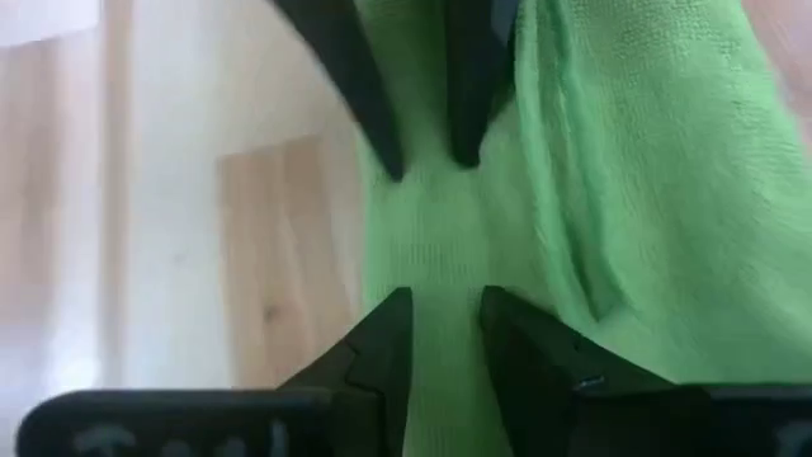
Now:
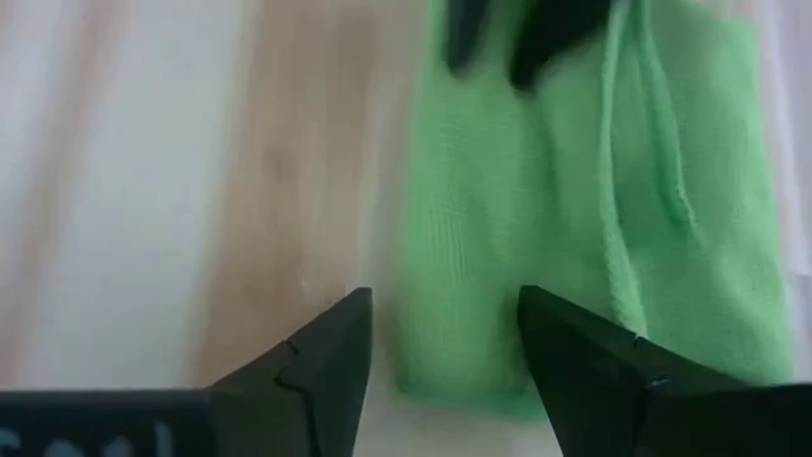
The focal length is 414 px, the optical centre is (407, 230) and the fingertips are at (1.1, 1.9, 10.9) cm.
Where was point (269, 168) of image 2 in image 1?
[263, 312]
